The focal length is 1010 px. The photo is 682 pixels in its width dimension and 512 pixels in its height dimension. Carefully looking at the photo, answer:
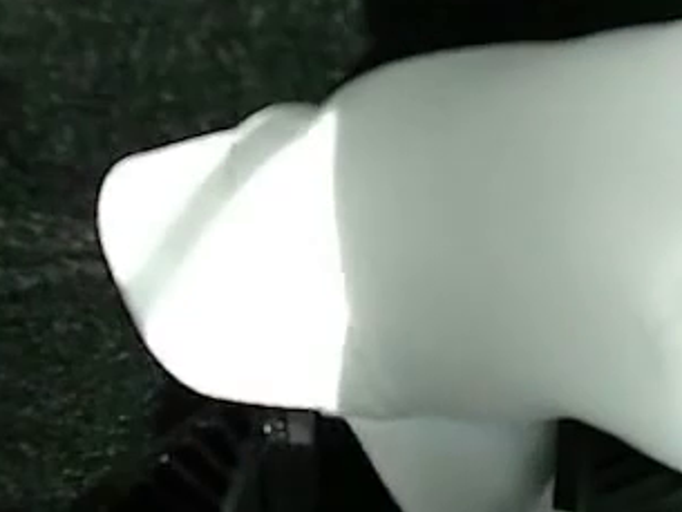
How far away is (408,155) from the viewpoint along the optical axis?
0.12 meters

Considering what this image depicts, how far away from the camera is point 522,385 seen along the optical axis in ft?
0.42

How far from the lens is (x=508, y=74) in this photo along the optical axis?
117 mm

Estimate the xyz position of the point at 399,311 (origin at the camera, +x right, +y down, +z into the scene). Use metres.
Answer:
(0.007, 0.007, 0.124)

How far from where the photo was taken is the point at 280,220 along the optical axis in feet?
0.39

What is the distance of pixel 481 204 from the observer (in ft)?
0.39

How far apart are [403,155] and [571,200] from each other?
2.1cm

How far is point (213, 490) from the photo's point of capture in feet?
0.35

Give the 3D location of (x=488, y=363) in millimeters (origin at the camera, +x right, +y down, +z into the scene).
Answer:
(19, 13, 127)

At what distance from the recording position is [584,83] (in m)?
0.12

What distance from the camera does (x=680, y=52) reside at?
11.6 centimetres

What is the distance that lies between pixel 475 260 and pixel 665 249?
0.076 ft

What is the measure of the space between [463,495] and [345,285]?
34 millimetres

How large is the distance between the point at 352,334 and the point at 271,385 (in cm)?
1.2

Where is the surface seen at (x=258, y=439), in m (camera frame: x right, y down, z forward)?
(-0.010, 0.022, 0.122)

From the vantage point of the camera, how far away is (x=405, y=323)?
12.5 centimetres
